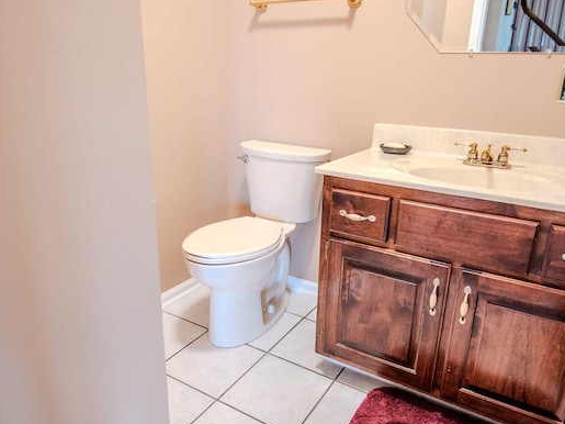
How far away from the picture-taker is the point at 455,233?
118cm

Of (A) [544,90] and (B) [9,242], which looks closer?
(B) [9,242]

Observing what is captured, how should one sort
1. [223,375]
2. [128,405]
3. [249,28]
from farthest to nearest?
1. [249,28]
2. [223,375]
3. [128,405]

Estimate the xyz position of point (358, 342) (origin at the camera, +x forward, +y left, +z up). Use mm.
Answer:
(1471, -275, -470)

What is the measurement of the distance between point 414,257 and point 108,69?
98cm

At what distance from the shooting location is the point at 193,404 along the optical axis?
1.47 metres

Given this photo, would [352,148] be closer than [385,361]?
No

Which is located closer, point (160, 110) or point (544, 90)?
point (544, 90)

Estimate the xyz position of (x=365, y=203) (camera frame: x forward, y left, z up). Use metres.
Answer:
(1.31, -0.27, 0.03)

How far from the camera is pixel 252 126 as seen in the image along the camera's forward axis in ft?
7.03

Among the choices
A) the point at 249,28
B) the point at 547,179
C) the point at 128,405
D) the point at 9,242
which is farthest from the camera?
the point at 249,28

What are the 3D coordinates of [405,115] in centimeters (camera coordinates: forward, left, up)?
(171, -52, 40)

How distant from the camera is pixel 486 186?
138cm

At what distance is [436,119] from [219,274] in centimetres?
106

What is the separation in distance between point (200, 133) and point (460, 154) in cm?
124

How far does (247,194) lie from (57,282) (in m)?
1.51

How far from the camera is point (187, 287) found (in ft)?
7.30

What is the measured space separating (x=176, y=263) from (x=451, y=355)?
1382 millimetres

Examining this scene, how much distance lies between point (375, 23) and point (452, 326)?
4.02 ft

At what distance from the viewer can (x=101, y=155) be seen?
2.83 ft

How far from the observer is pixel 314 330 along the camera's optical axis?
1909 millimetres

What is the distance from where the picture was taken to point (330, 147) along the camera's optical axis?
193 centimetres

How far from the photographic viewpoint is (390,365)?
55.8 inches
